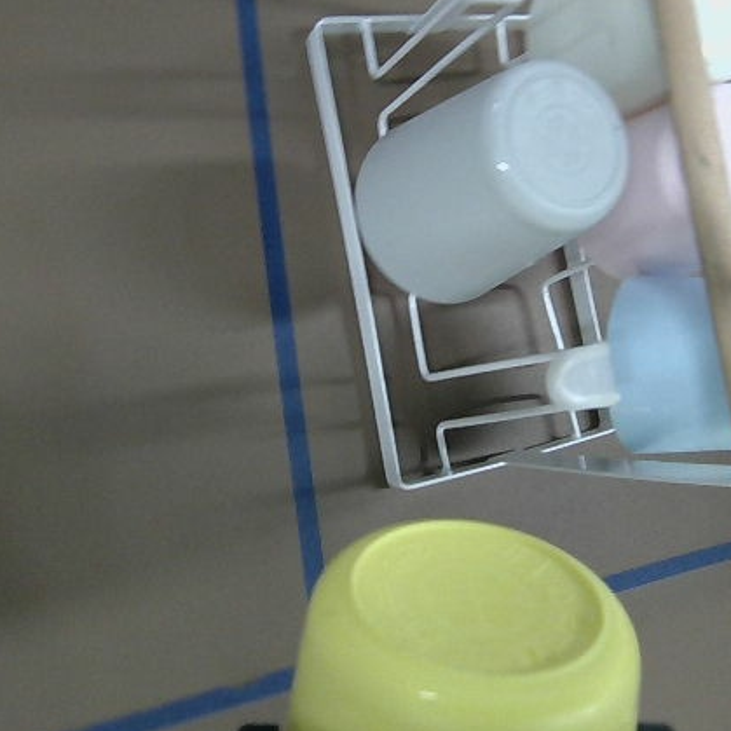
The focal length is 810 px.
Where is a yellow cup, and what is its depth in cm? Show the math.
Position in the image: (454, 630)
Edge pixels: (306, 629), (632, 629)
Apparent span = 632 - 306 = 326 px
Physical span ≈ 4.6 cm
Depth = focal length * physical span / apparent span = 810 * 4.6 / 326 = 11.4 cm
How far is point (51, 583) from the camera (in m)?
0.33
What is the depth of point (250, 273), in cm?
37.6
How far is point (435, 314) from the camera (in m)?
0.41
